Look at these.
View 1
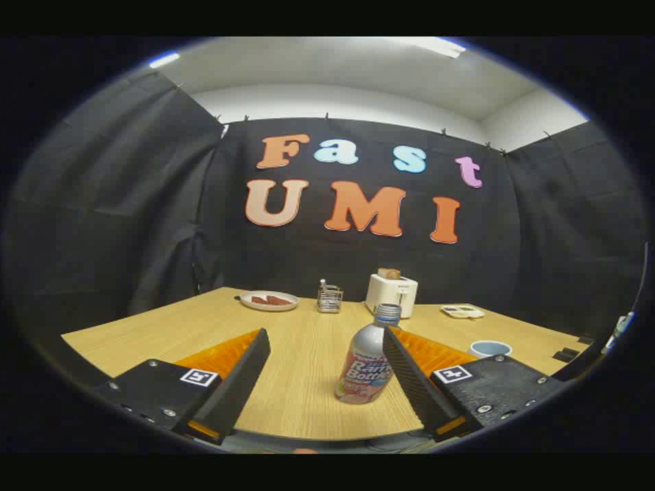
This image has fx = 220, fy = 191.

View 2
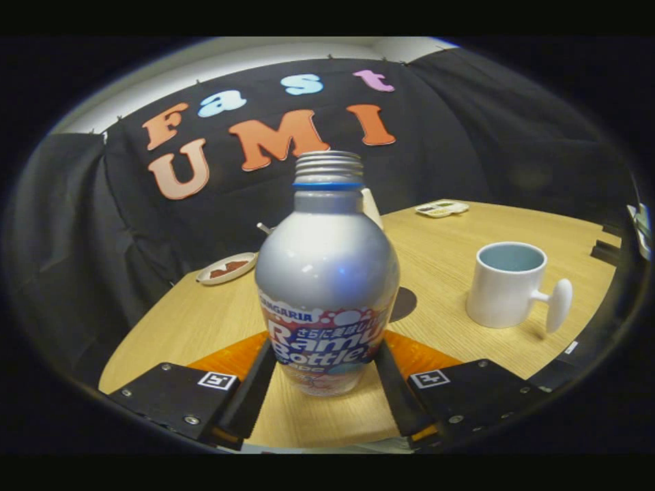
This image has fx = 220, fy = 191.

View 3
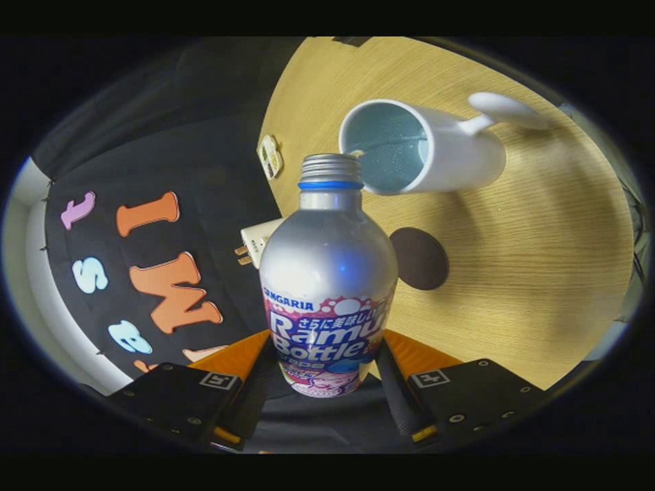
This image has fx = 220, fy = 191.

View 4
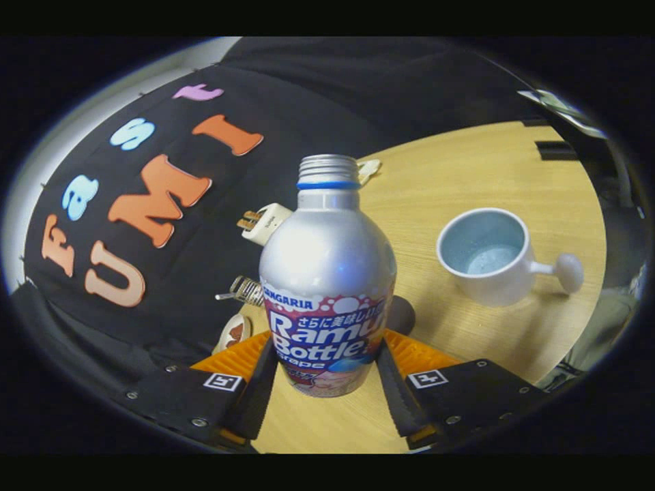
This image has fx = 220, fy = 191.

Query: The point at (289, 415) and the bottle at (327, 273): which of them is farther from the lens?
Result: point at (289, 415)
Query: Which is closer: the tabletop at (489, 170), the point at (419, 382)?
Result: point at (419, 382)
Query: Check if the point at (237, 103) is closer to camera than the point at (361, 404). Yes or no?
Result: no
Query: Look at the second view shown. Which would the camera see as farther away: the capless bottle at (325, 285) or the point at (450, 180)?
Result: point at (450, 180)
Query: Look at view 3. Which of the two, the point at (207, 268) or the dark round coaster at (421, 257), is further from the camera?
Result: point at (207, 268)
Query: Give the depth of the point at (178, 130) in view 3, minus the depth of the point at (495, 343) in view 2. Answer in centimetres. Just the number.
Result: 38.4
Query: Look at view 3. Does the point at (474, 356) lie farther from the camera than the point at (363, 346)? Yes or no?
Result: yes
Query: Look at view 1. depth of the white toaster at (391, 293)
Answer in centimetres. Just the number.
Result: 60.9
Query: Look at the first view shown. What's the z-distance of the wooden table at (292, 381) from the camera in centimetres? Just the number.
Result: 27.3
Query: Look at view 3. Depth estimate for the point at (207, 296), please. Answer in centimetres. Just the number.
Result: 59.1
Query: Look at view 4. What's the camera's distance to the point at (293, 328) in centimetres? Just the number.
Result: 9.3
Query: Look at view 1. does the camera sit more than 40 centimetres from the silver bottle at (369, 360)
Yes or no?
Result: no
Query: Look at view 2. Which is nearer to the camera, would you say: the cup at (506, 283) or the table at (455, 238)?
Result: cup
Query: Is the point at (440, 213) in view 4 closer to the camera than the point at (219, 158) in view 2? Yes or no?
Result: yes
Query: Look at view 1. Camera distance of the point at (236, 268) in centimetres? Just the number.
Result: 86.9
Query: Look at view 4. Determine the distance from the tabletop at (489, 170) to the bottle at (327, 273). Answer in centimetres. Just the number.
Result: 30.0
